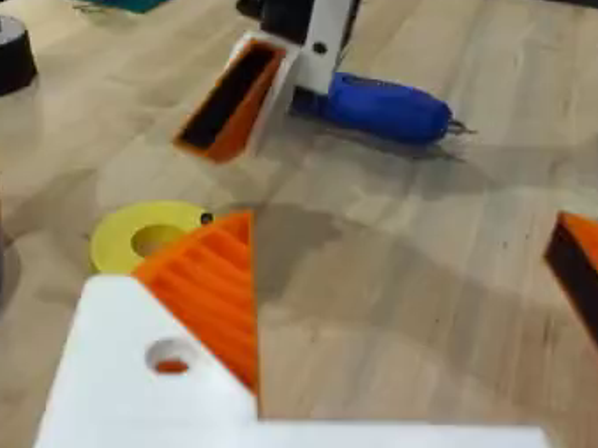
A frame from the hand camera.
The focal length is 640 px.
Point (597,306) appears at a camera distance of 0.18m.
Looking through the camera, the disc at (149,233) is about 0.42m away.
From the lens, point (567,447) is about 0.34m away.
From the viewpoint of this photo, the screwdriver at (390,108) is 0.54m away.
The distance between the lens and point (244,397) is 0.12m.
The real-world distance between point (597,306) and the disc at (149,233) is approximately 0.30m.
